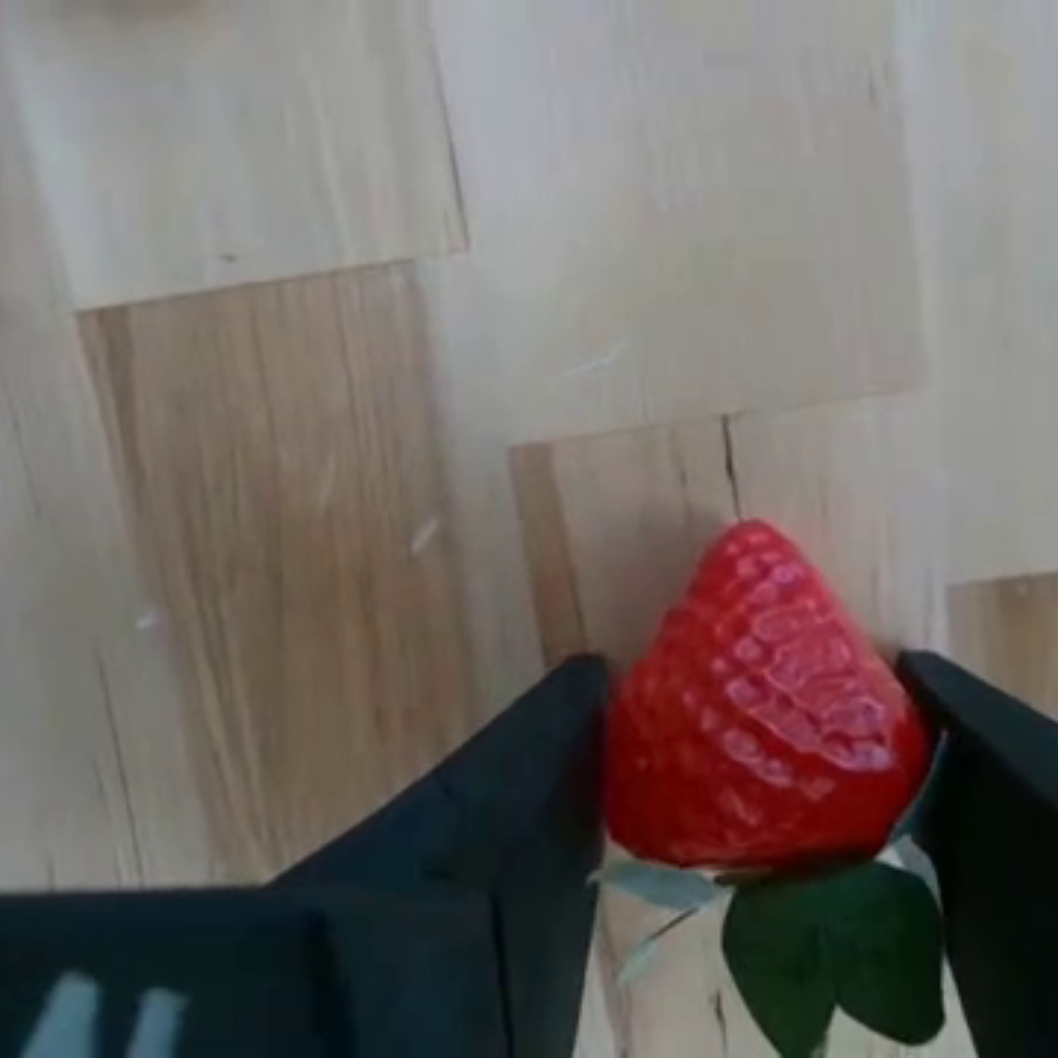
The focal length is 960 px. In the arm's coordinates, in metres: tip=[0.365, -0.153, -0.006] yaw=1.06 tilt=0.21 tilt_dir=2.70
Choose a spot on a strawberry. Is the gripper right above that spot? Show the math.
Strawberry: pixel (765, 721)
Spot straight below the gripper: (761, 695)
Gap right in the image: about -0.002 m
Gap up in the image: about 0.005 m (measured parallel to the ground, though from here the point appears below the landing spot)
Image right, in the arm's axes = (cos(yaw), sin(yaw)) = (cos(1.06), sin(1.06)) = (0.489, 0.872)
Image up, in the arm's axes = (-sin(yaw), cos(yaw)) = (-0.872, 0.489)
Move = gap right * image right + gap up * image up = -0.002 * (0.489, 0.872) + 0.005 * (-0.872, 0.489) = (-0.005, 0.001) m
New position = tip + move = (0.365, -0.153) + (-0.005, 0.001) = (0.360, -0.152) m
Length of the move = sqrt((-0.005)^2 + 0.001^2) = 0.005 m
Lined up (within 0.02 m)? 0.005 < 0.02, so yes
